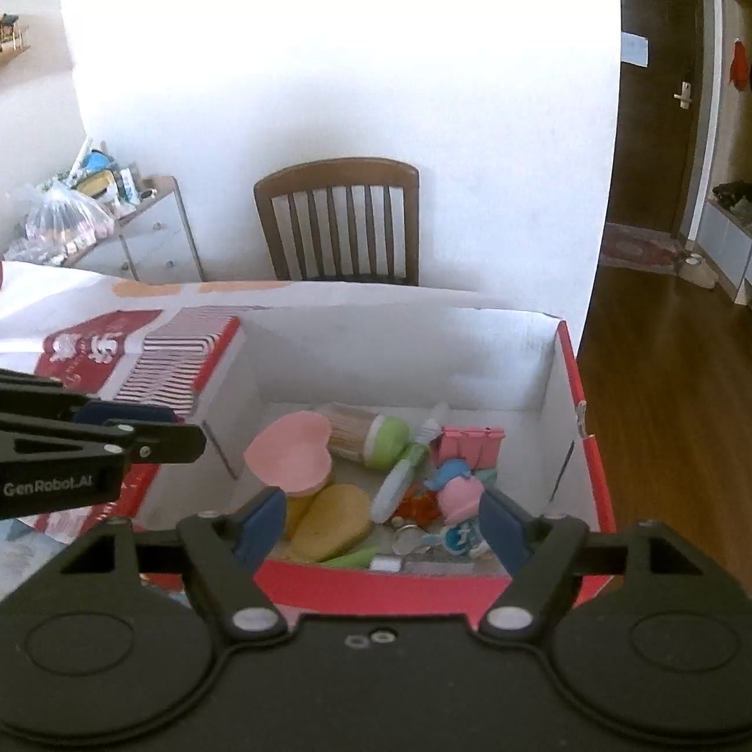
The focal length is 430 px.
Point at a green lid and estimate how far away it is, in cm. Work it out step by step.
Location: (388, 437)
Edge pixels: (376, 469), (396, 418)
Size in the image = √((396 - 376)² + (469 - 418)²) = 55 px
True size ≈ 4.3 cm
Distance from the camera = focal length × true size / size in the image = 430 × 4.3 / 55 = 33.6 cm
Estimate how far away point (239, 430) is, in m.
0.364
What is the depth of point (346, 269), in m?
1.261
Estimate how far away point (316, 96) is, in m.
0.921
